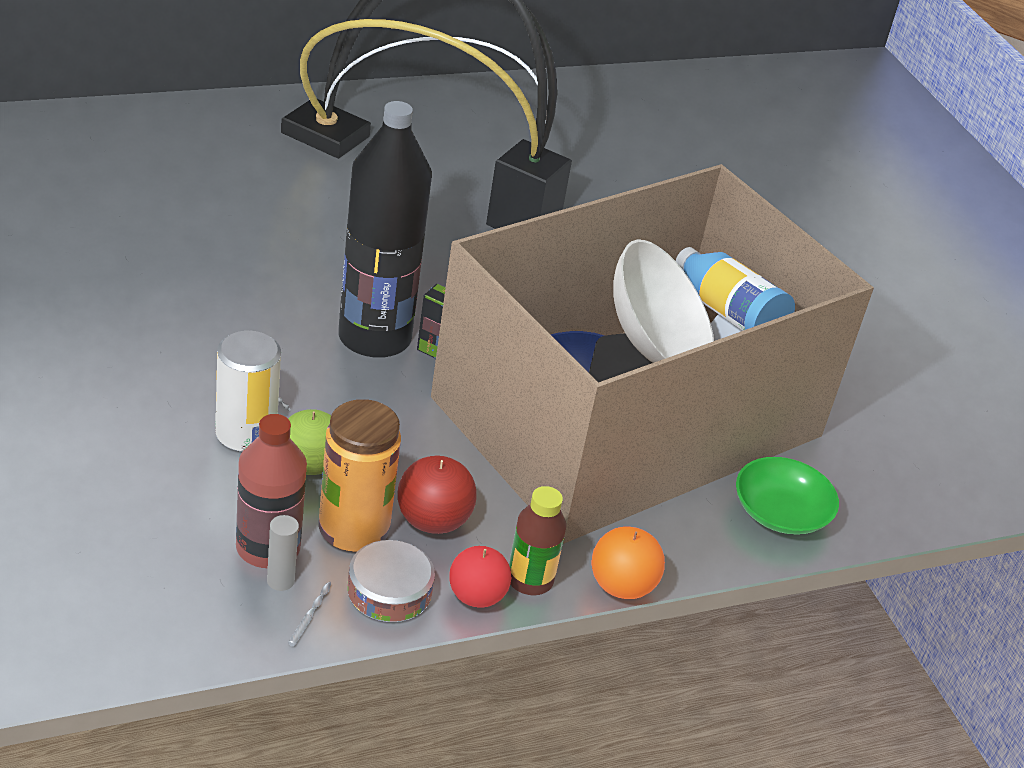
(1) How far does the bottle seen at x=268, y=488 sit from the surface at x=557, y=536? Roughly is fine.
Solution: 0.3 meters
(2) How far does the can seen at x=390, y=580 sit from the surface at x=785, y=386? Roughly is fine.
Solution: 0.5 meters
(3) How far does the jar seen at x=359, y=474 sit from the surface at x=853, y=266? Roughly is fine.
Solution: 0.9 meters
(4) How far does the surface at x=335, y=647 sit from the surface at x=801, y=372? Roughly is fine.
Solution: 0.6 meters
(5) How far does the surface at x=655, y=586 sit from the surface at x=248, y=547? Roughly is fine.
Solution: 0.4 meters
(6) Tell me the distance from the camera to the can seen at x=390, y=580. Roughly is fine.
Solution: 1.6 meters
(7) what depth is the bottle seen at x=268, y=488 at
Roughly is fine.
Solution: 1.6 meters
